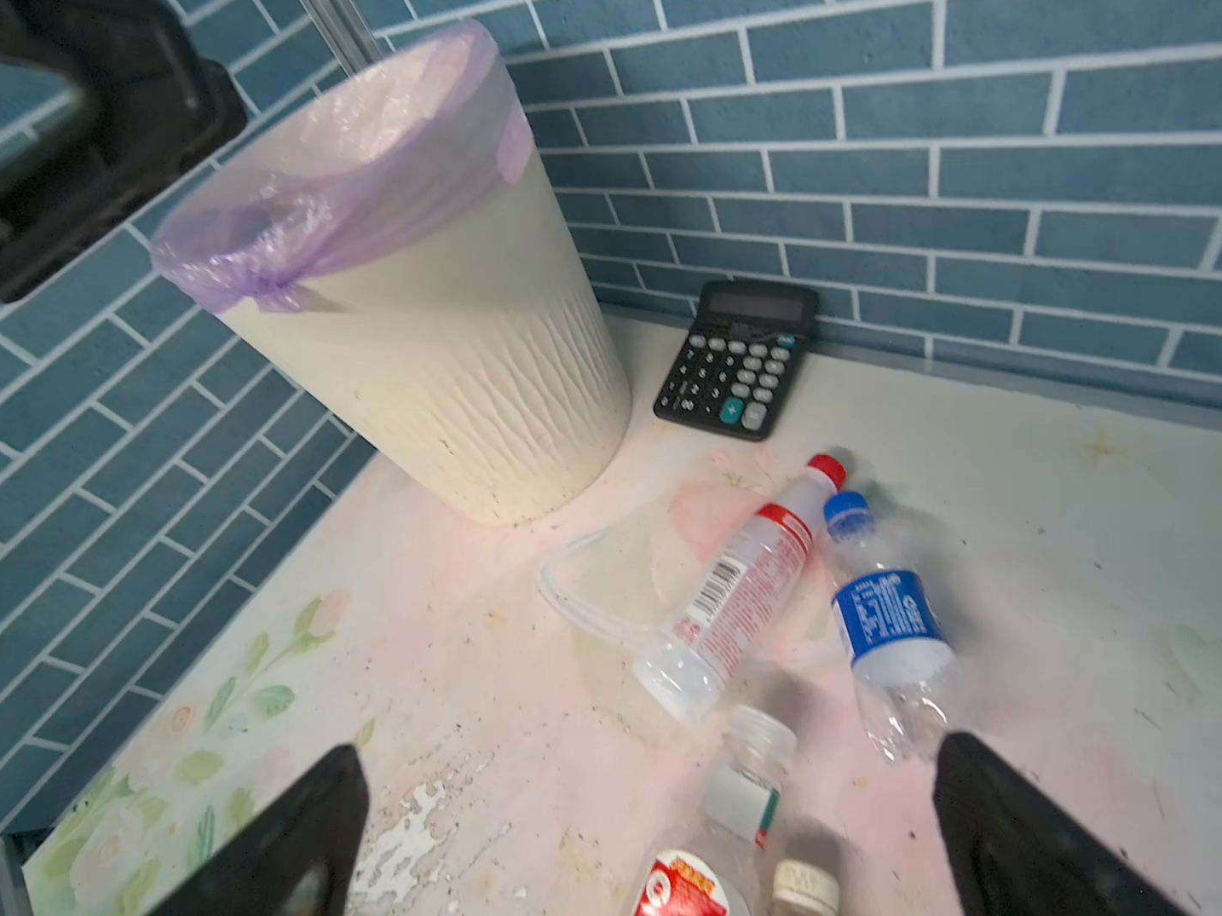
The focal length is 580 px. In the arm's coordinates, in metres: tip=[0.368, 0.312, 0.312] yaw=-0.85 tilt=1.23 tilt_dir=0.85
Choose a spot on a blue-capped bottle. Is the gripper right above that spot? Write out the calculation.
Blue-capped bottle: at (899, 651)
Going straight down, the gripper lands: below the picture
Error right in the picture ≈ 0.069 m
Error up in the picture ≈ 0.106 m
Picture right, in the arm's axes = (cos(yaw), sin(yaw)) = (cos(-0.85), sin(-0.85)) = (0.660, -0.751)
Picture up, in the arm's axes = (-sin(yaw), cos(yaw)) = (0.751, 0.660)
Move = error right · picture right + error up · picture up = 0.069 · (0.660, -0.751) + 0.106 · (0.751, 0.660) = (0.125, 0.018) m
Goal = tip + move = (0.368, 0.312) + (0.125, 0.018) = (0.493, 0.330) m
Distance to move = √(0.125² + 0.018²) = 0.126 m
Lined up (within 0.02 m)? 0.126 ≥ 0.02, so no
